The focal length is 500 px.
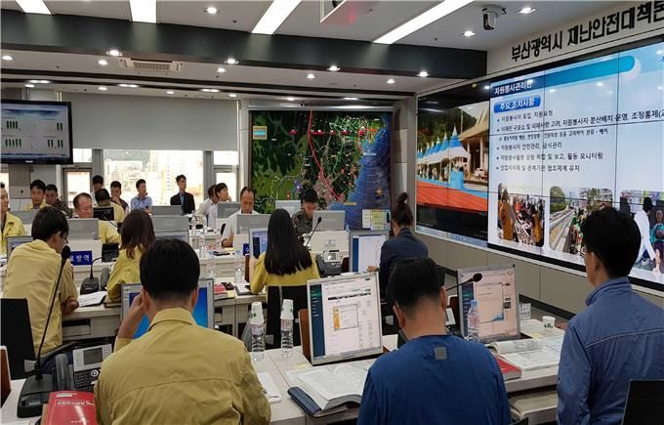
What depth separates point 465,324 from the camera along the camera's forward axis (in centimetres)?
261

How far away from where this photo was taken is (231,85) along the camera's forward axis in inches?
324

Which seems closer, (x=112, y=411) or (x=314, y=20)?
(x=112, y=411)

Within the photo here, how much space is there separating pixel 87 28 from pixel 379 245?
3.86m

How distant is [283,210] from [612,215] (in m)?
2.13

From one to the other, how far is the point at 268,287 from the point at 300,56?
3702 mm

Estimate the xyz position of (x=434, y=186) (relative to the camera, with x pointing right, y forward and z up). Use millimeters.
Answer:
(1689, 8320, 436)

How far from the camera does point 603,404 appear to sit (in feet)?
5.51

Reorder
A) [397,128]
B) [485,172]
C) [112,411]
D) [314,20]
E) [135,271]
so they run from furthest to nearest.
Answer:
[397,128] → [485,172] → [314,20] → [135,271] → [112,411]

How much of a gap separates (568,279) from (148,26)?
17.5 feet

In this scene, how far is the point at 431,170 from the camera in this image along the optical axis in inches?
330

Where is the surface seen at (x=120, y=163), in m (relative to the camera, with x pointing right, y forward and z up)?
(-4.13, 9.82, 0.95)

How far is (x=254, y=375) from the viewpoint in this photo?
1523mm

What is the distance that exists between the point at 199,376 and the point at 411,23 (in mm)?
5081

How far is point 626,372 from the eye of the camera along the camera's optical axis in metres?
1.65

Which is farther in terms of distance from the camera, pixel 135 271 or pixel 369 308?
pixel 135 271

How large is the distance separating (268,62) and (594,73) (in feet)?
11.8

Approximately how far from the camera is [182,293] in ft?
5.08

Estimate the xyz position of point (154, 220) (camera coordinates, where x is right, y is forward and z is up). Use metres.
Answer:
(-1.81, 5.13, -0.08)

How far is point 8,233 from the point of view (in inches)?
207

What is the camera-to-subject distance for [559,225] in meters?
5.59

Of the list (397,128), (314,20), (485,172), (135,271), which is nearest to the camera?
(135,271)

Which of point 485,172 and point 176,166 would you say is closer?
point 485,172
